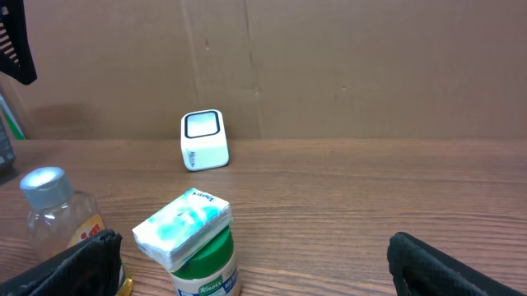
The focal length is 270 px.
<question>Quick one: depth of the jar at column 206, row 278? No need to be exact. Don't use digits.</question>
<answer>Twenty-three centimetres</answer>
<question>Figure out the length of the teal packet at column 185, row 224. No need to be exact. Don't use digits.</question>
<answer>Seven centimetres</answer>
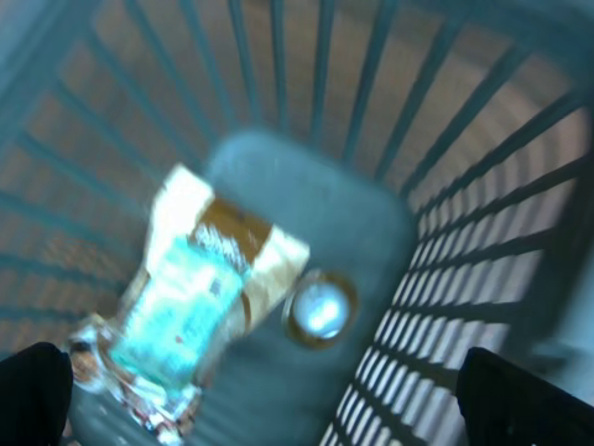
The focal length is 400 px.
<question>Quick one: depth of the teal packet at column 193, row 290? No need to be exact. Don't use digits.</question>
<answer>Thirty-six centimetres</answer>
